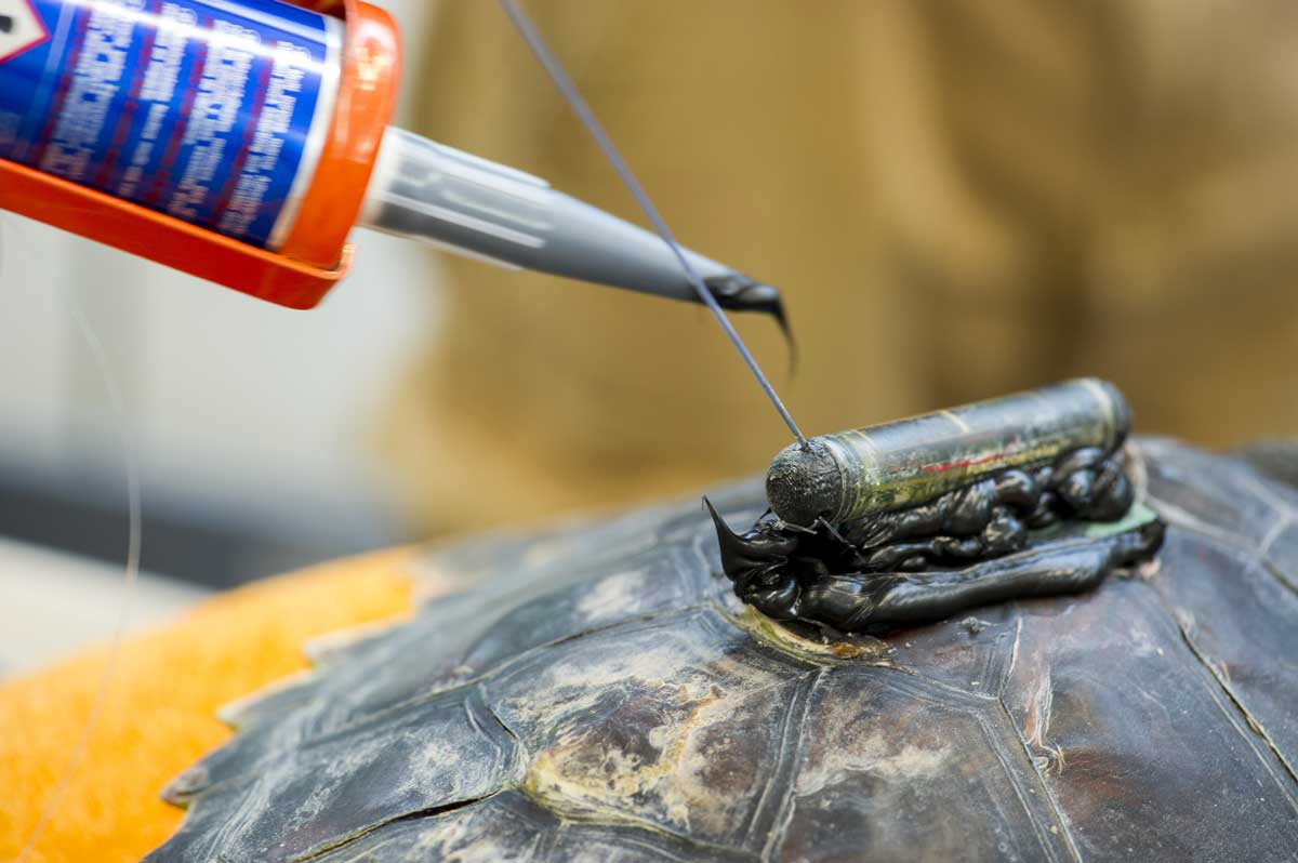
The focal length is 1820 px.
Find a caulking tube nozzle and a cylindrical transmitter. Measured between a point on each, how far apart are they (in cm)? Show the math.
Caulking tube nozzle: pixel (532, 225), depth: about 31.2 cm
Cylindrical transmitter: pixel (942, 450), depth: about 34.6 cm
Gap across the image: about 8.5 cm
Depth gap = 34.6 - 31.2 = 3.4 cm
Straight-line distance = sqrt(gap across the image^2 + depth gap^2) = sqrt(8.5^2 + 3.4^2) = 9.2 cm
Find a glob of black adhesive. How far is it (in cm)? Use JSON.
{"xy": [942, 551], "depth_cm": 35.2}
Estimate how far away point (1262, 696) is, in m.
0.356
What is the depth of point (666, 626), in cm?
35.8
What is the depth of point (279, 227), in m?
0.295
